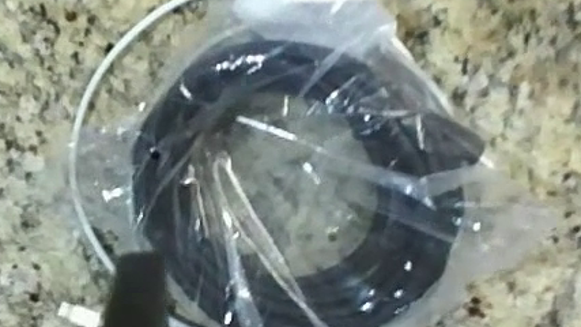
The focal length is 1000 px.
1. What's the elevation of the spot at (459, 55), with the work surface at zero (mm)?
It's 0 millimetres up.
